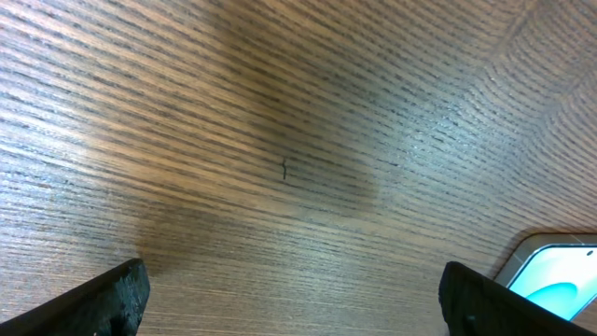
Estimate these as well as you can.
- Checking alignment with the phone located at (548, 273): does the arm go left or right? Use a full sentence.
- To bring the tool in line with the phone located at (548, 273), nudge it right.
- Report the distance the phone located at (548, 273) lies ahead of the fingertips along the gripper's heading. Measure in cm. Use a full sentence.
- The forward offset of the phone located at (548, 273) from the gripper's fingertips along the gripper's axis is 3.7 centimetres.
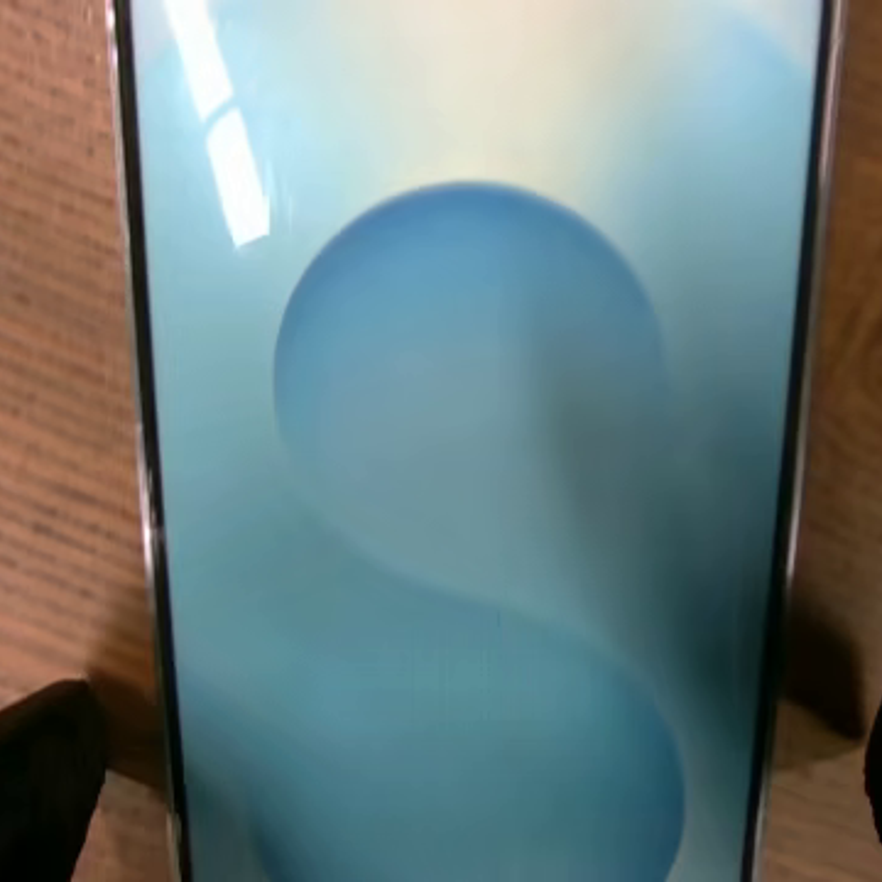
- Report the distance the phone located at (474, 197) lies ahead of the fingertips along the gripper's heading. Measure in cm. Use a full sentence.
- The forward offset of the phone located at (474, 197) from the gripper's fingertips along the gripper's axis is 1.4 centimetres.
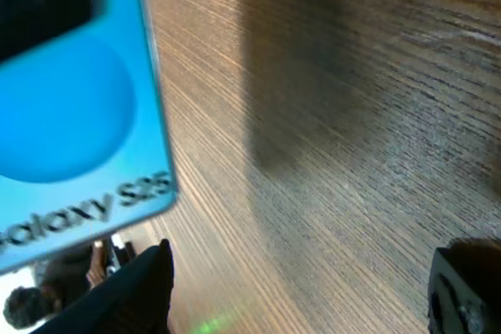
- Report the distance the phone located at (42, 147) lies ahead of the fingertips along the gripper's heading. Measure in cm. Use a full sentence.
- The forward offset of the phone located at (42, 147) from the gripper's fingertips along the gripper's axis is 4.1 centimetres.
